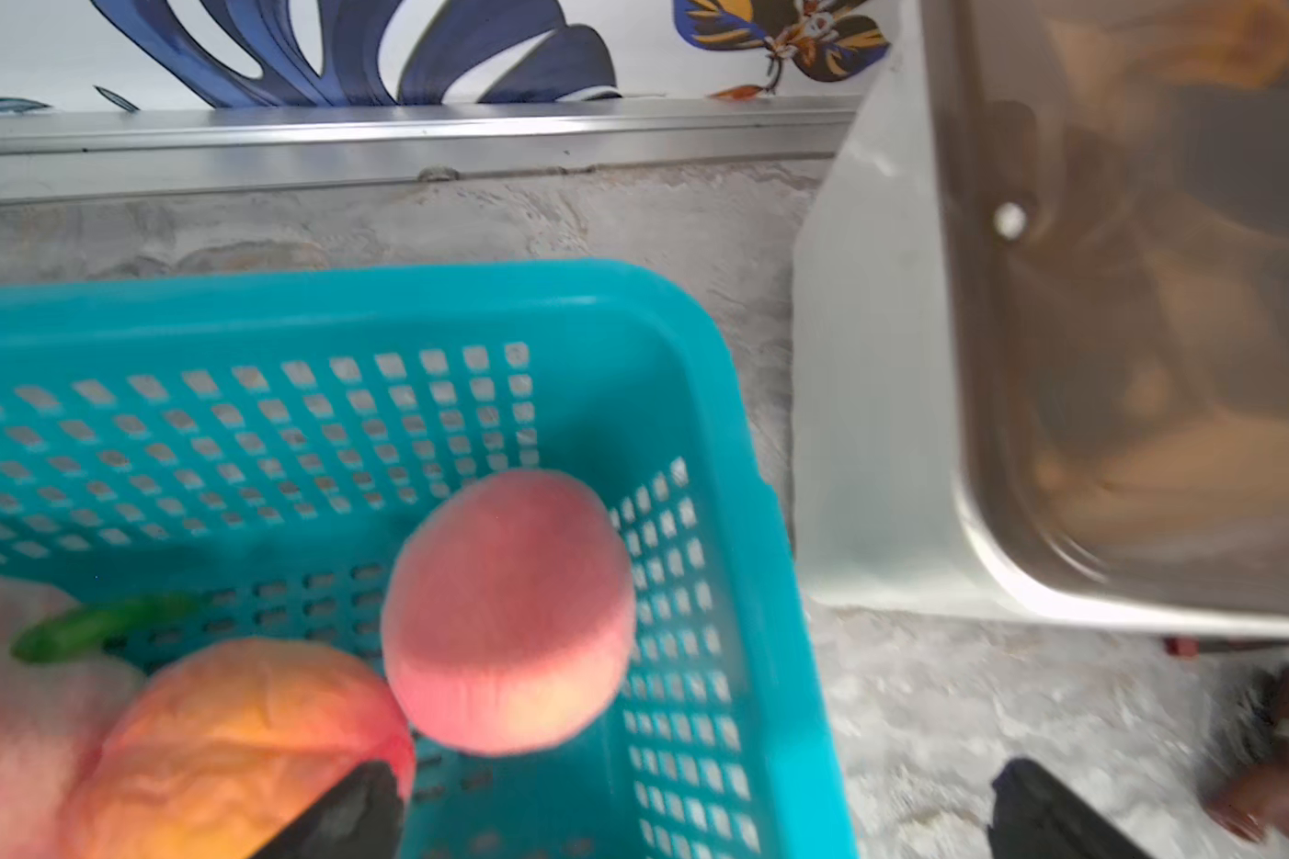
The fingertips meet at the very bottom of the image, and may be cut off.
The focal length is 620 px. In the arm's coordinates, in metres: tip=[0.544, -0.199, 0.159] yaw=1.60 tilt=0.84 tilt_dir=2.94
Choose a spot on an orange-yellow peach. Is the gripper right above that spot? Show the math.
Orange-yellow peach: at (211, 787)
Spot straight below the gripper: (609, 735)
Offset right in the image ≈ -0.095 m
Offset up in the image ≈ -0.004 m
Image right, in the arm's axes = (cos(yaw), sin(yaw)) = (cos(1.60), sin(1.60)) = (-0.029, 1.000)
Image up, in the arm's axes = (-sin(yaw), cos(yaw)) = (-1.000, -0.029)
Move = offset right · image right + offset up · image up = -0.095 · (-0.029, 1.000) + (-0.004) · (-1.000, -0.029) = (0.007, -0.095) m
Goal = tip + move = (0.544, -0.199) + (0.007, -0.095) = (0.551, -0.294) m
Length of the move = √(0.007² + (-0.095)²) = 0.095 m
Lined up (within 0.02 m)? 0.095 ≥ 0.02, so no
